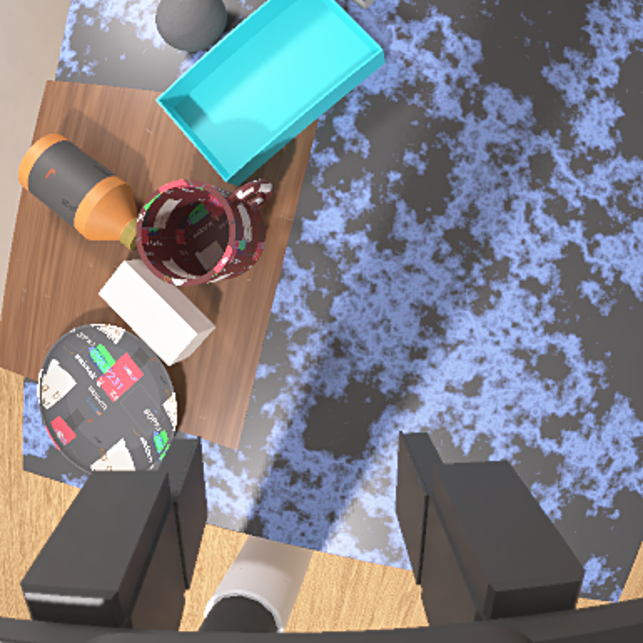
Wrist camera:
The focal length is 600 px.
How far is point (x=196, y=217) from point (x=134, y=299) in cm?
10
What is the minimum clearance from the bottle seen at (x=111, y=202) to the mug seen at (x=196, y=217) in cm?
2
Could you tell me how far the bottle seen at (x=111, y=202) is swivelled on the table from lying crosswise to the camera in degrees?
37
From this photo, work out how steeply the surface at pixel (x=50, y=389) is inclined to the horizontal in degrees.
39
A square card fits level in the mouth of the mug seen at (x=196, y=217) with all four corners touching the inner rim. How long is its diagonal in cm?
8
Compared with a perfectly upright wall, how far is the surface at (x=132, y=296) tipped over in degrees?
90
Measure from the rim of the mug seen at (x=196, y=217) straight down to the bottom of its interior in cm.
9
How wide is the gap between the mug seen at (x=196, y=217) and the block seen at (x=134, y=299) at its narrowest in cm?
3
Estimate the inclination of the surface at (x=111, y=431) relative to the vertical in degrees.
90
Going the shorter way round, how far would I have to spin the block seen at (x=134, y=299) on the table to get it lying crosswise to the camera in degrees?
44
